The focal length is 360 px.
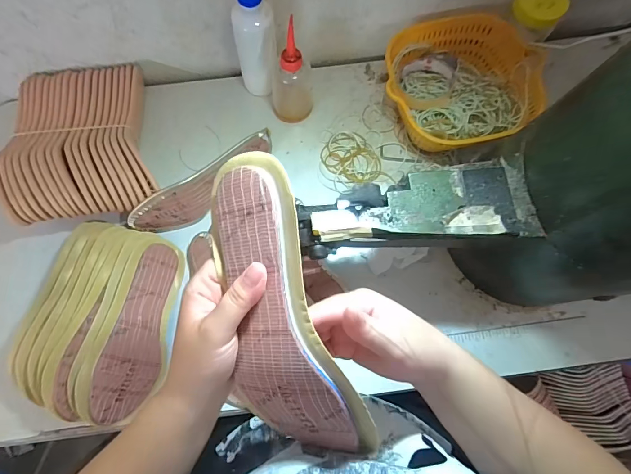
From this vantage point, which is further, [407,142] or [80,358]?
[407,142]

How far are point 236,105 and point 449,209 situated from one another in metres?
0.391

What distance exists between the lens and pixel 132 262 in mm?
476

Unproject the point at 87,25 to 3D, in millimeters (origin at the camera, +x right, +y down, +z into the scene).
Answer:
(-309, -286, 475)

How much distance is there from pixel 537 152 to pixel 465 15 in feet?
1.008

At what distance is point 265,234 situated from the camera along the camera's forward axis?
254mm

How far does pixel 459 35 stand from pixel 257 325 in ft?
1.794

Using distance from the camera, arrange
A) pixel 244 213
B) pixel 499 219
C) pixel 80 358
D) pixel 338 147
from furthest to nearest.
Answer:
pixel 338 147 → pixel 80 358 → pixel 499 219 → pixel 244 213

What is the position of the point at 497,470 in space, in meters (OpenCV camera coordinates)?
(0.155, 0.199, 0.308)

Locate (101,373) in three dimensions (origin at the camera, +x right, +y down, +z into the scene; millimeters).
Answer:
(-261, 166, 422)

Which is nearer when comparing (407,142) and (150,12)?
(150,12)

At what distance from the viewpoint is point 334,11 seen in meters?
0.521

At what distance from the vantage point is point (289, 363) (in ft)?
0.808

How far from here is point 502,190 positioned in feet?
1.201

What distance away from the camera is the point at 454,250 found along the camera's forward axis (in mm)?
529

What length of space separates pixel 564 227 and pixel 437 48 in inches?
14.55

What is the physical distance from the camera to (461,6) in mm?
533

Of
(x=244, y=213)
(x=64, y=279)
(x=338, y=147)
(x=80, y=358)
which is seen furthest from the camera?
(x=338, y=147)

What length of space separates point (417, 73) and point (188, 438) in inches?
21.74

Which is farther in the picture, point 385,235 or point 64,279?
point 64,279

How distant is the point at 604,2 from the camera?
565 millimetres

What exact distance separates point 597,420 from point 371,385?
0.819m

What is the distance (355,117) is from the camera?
23.01 inches
